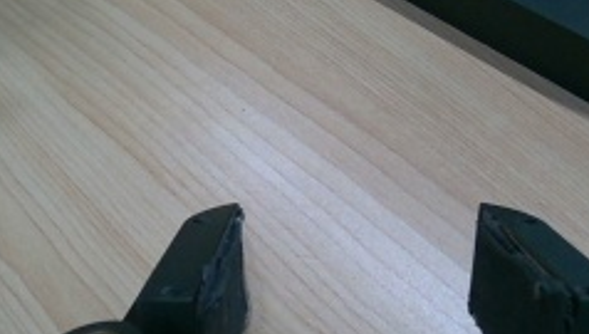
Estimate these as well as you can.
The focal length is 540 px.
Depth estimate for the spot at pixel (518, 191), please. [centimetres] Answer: 21 centimetres
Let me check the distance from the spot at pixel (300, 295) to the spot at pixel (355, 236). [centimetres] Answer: 3 centimetres
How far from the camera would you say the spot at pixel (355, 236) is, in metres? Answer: 0.21 metres
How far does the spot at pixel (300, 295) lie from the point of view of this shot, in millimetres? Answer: 196 millimetres
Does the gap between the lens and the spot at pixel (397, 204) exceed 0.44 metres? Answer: Nope
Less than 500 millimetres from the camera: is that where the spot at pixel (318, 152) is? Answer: Yep
